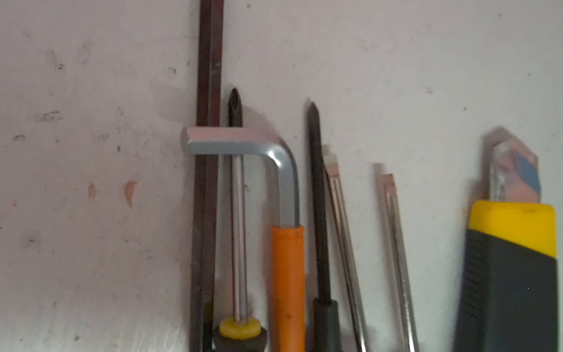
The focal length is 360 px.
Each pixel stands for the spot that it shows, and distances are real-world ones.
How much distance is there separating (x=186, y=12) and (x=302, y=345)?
115 millimetres

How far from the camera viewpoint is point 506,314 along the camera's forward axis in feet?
0.474

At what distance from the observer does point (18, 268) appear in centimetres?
10.9

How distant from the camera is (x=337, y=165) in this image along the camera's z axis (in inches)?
5.34

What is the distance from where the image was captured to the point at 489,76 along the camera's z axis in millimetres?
154

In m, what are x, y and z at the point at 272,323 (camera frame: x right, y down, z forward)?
(-0.004, 0.051, 0.134)

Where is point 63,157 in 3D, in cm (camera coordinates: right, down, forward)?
(-7.3, -0.6, 11.1)

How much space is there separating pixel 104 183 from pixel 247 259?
0.184 feet

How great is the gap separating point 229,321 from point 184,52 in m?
0.088

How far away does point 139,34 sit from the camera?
0.116 m

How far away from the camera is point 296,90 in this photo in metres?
0.133

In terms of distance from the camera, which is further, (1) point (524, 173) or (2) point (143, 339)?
(1) point (524, 173)

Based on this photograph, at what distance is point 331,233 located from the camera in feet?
0.456

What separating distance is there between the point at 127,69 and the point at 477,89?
133 mm

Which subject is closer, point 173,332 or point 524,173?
point 173,332

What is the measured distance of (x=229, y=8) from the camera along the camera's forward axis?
0.409 feet

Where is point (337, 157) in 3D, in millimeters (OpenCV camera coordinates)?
(20, -6, 139)

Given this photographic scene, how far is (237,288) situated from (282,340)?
23 mm

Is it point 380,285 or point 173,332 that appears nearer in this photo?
point 173,332

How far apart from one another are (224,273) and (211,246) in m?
0.013

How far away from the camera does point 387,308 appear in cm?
14.7
